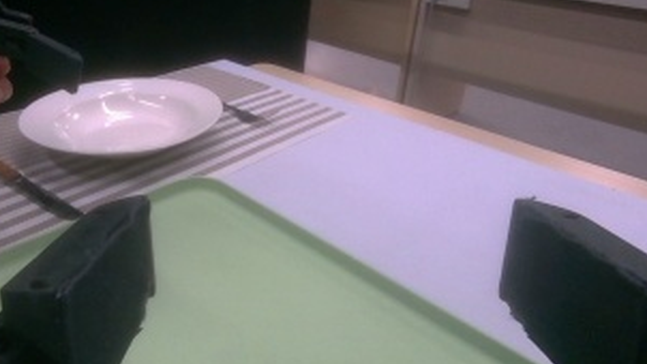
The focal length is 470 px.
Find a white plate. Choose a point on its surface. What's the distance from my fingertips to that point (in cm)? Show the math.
Where the fingertips would meet: at (321, 215), depth ≈ 11.2 cm
White plate: at (118, 114), depth ≈ 55.5 cm
Forward = object depth − fingertip depth = 55.5 − 11.2 = 44.3 cm
Right of the fingertips ≈ -20.6 cm
Down from the fingertips ≈ -9.4 cm
Straight-line distance = √(forward² + right² + down²) = √(44.3² + (-20.6)² + (-9.4)²) = 49.8 cm
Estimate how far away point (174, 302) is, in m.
0.321
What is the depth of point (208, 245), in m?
0.375
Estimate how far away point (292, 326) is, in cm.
30.9
